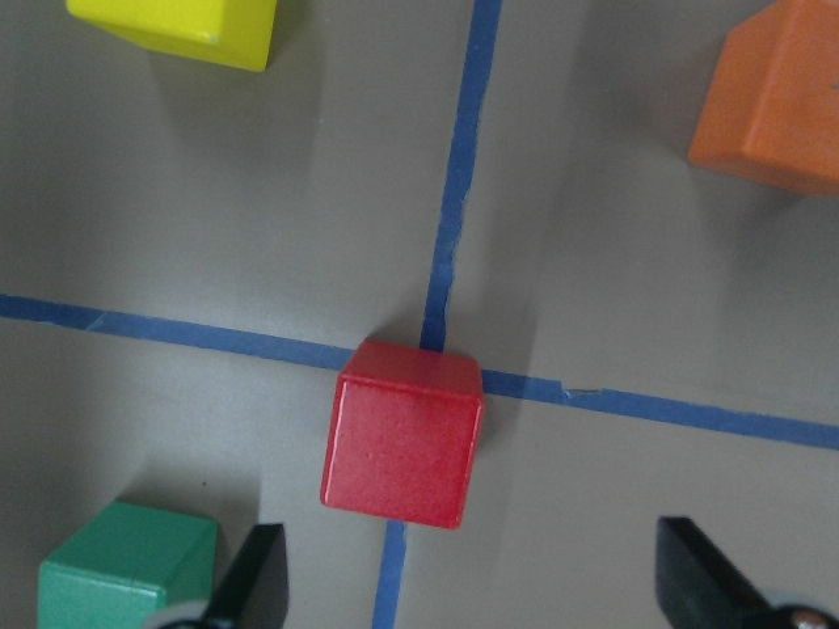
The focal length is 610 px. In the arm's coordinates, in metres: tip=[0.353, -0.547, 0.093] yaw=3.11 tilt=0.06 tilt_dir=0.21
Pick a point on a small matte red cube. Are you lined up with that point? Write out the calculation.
Small matte red cube: pixel (404, 433)
Where the gripper would land: (466, 470)
Offset right in the image ≈ -0.020 m
Offset up in the image ≈ 0.013 m
Image right, in the arm's axes = (cos(yaw), sin(yaw)) = (cos(3.11), sin(3.11)) = (-1.000, 0.032)
Image up, in the arm's axes = (-sin(yaw), cos(yaw)) = (-0.032, -1.000)
Move = offset right × image right + offset up × image up = -0.020 × (-1.000, 0.032) + 0.013 × (-0.032, -1.000) = (0.020, -0.014) m
New position = tip + move = (0.353, -0.547) + (0.020, -0.014) = (0.373, -0.561) m
Distance to move = √(0.020² + (-0.014)²) = 0.024 m
Lined up (within 0.02 m)? 0.024 ≥ 0.02, so no
